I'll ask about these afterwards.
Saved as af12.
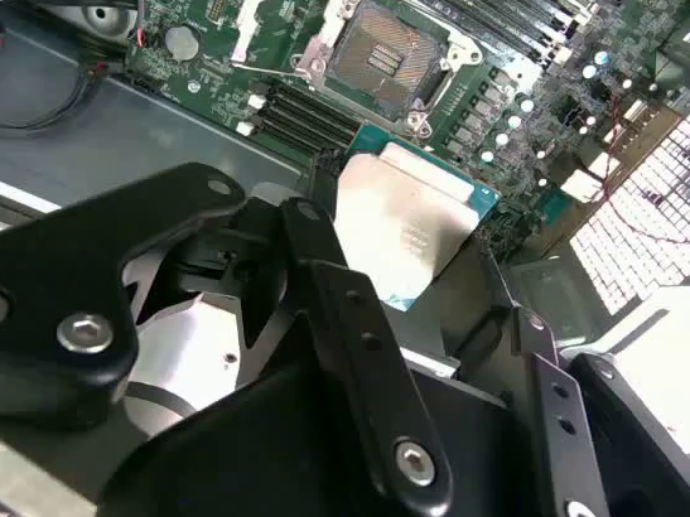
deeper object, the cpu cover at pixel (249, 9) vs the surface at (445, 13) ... the surface at (445, 13)
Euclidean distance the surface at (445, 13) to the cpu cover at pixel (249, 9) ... 11.7 centimeters
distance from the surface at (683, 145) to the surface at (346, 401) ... 29.4 centimeters
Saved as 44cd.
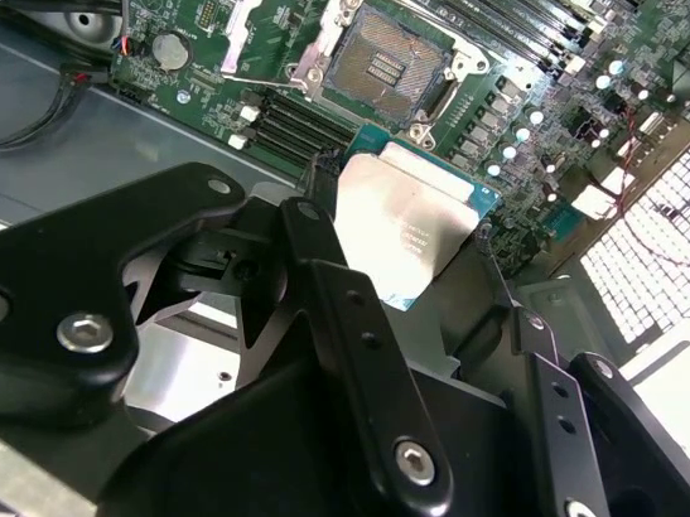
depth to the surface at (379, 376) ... 7.4 centimeters
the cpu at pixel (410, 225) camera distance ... 14.9 centimeters
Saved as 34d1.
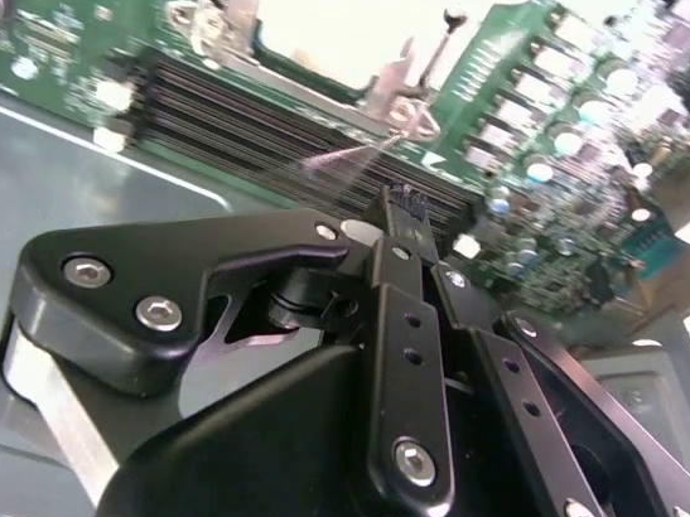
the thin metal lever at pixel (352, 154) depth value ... 19.6 centimeters
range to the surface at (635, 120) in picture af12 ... 30.5 centimeters
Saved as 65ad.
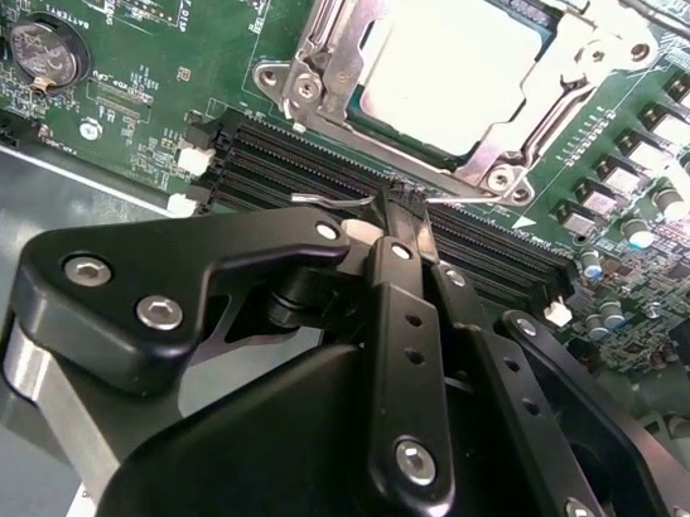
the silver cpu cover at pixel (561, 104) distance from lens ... 14.5 centimeters
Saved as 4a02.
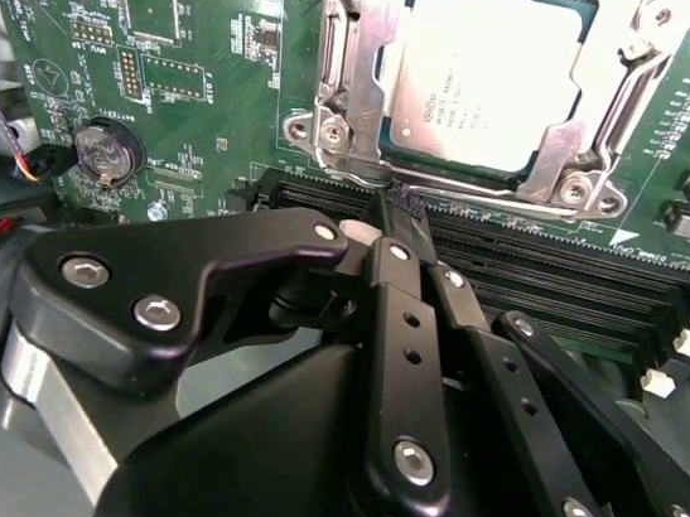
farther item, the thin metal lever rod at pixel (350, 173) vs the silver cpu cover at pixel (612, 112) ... the thin metal lever rod
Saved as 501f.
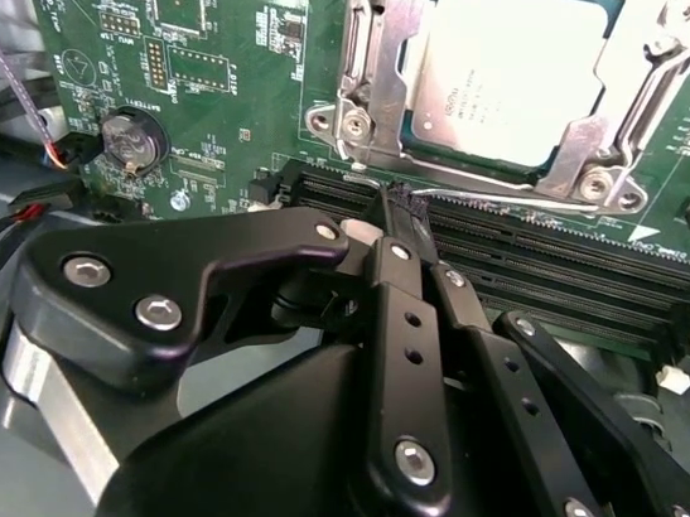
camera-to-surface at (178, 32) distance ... 14.8 centimeters
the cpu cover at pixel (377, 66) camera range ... 13.0 centimeters
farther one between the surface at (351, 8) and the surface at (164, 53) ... the surface at (164, 53)
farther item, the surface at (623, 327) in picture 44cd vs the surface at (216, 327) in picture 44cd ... the surface at (623, 327) in picture 44cd
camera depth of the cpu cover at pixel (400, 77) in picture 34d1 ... 16.6 centimeters
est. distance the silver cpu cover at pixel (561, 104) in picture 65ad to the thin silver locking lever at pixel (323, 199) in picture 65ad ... 8.2 centimeters
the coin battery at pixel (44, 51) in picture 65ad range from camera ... 15.4 centimeters
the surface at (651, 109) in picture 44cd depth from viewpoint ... 28.8 centimeters
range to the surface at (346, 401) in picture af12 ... 6.9 centimeters
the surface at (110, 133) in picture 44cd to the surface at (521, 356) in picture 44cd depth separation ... 17.1 centimeters
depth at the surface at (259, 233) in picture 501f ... 10.1 centimeters
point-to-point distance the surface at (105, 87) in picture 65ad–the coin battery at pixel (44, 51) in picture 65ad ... 1.9 centimeters
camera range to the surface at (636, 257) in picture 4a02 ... 15.1 centimeters
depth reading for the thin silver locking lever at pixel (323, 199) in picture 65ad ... 17.4 centimeters
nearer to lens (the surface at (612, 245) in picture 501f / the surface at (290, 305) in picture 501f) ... the surface at (290, 305) in picture 501f
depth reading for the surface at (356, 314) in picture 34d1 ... 10.4 centimeters
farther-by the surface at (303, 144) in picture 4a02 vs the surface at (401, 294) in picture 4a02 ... 5.3 centimeters
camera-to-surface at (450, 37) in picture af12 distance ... 29.4 centimeters
